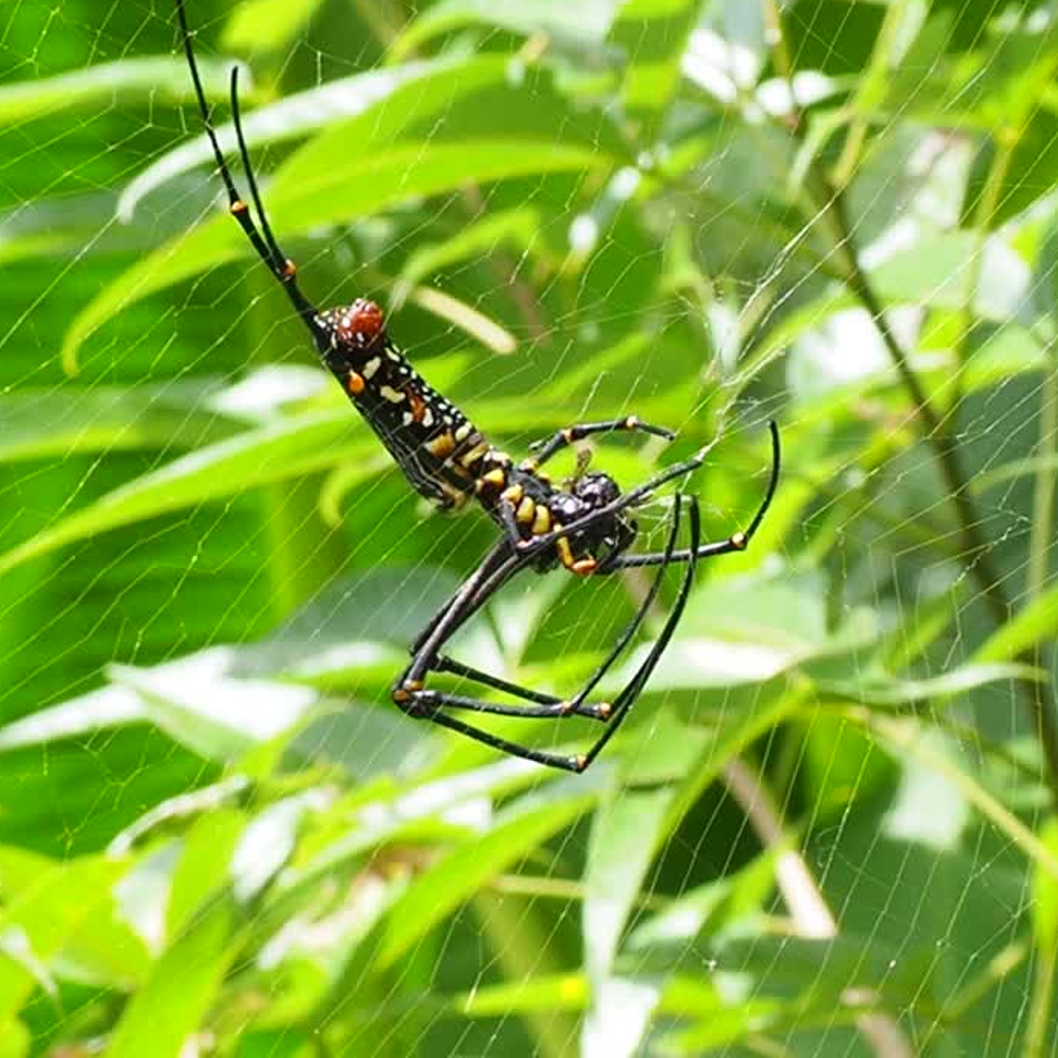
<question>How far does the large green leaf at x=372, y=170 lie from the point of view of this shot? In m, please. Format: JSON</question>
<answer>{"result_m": 0.512}</answer>
